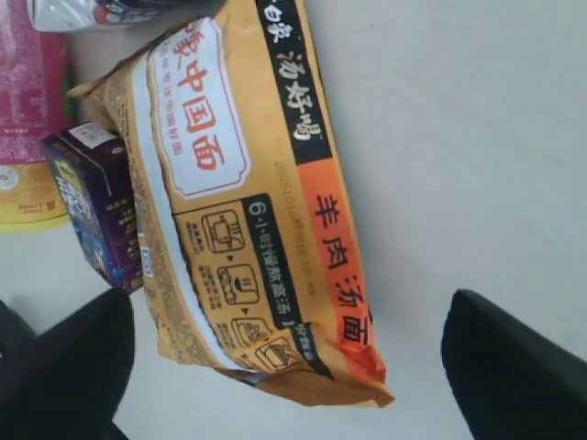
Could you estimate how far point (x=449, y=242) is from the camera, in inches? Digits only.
6.2

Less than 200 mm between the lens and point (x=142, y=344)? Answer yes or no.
yes

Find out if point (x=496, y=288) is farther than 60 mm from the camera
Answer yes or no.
yes

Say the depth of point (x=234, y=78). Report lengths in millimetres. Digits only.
161

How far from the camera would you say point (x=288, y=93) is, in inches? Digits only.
6.3

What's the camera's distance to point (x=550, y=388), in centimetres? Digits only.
7.5

